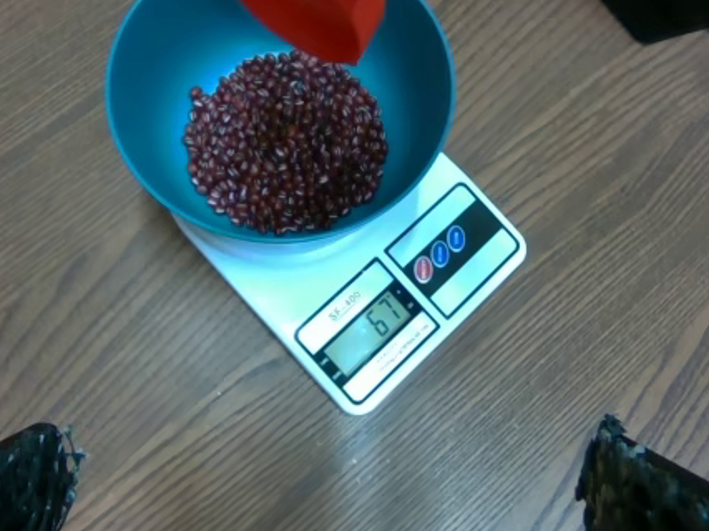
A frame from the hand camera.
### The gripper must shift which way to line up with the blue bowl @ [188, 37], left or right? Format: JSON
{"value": "left"}

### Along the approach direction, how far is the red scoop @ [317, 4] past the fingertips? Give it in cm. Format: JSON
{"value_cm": 15.8}

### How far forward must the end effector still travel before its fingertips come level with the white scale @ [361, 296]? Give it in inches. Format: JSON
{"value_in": 7.9}

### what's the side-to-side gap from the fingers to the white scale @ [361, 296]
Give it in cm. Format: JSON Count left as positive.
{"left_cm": -1.6}

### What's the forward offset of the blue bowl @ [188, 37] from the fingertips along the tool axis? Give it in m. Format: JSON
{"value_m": 0.253}

